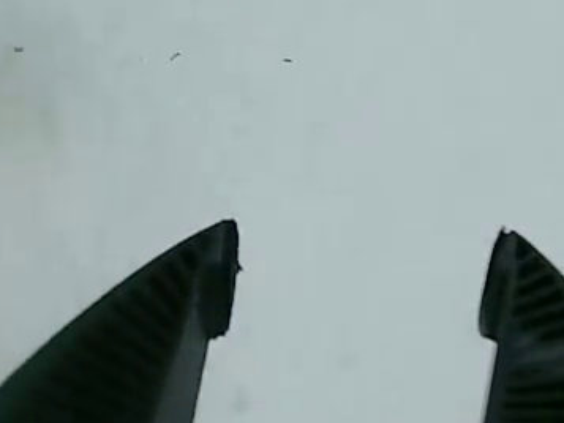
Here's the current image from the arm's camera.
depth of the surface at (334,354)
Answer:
239 millimetres
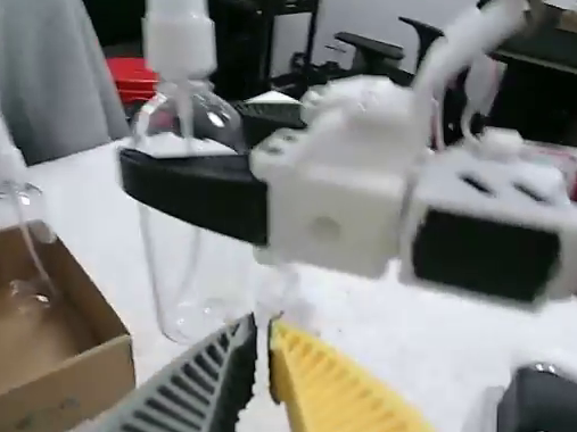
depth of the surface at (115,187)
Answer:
645 millimetres
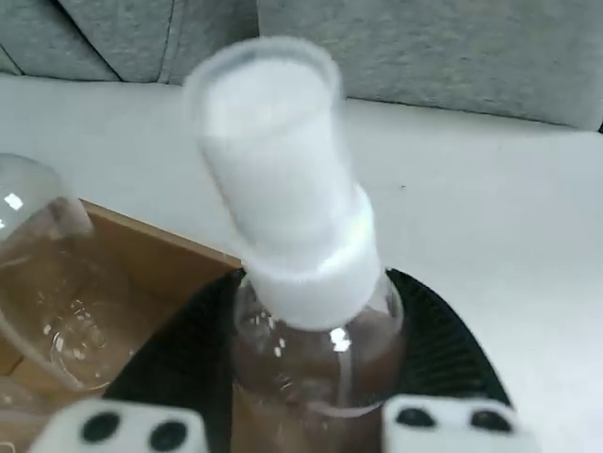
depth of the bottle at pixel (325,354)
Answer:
92 millimetres
